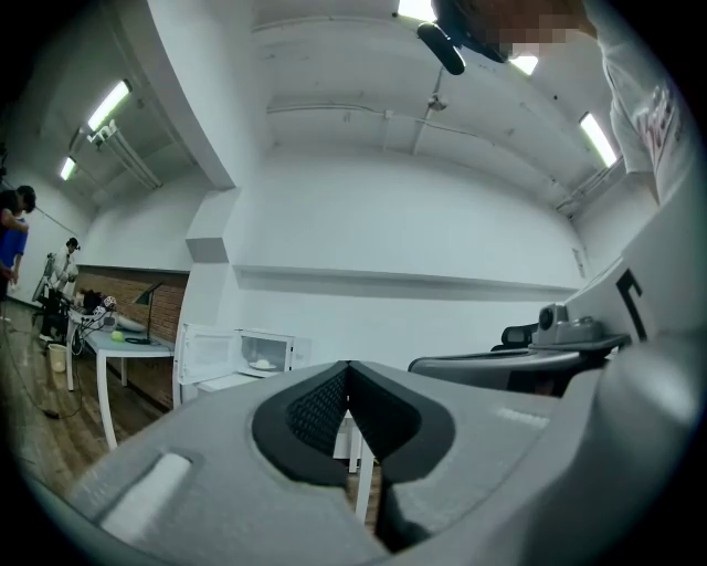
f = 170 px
Find the microwave and give the pixel. If it isn't there, say 'not visible'.

(265, 353)

